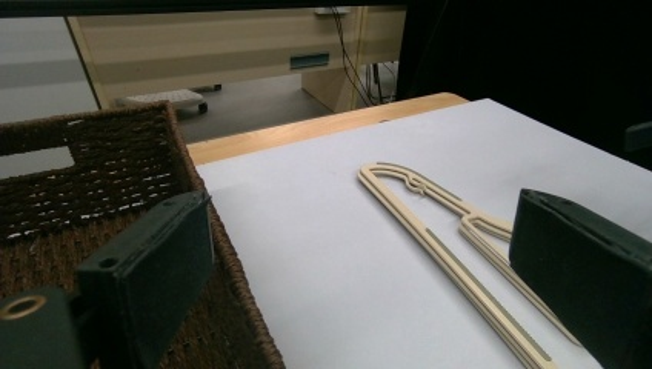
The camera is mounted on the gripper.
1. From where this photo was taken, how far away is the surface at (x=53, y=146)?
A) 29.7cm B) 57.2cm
A
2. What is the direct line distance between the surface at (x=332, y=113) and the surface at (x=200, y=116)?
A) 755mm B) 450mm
A
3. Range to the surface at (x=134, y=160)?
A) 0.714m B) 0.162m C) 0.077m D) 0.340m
D
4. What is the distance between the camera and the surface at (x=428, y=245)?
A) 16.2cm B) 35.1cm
B
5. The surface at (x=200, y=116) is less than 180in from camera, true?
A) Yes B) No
A
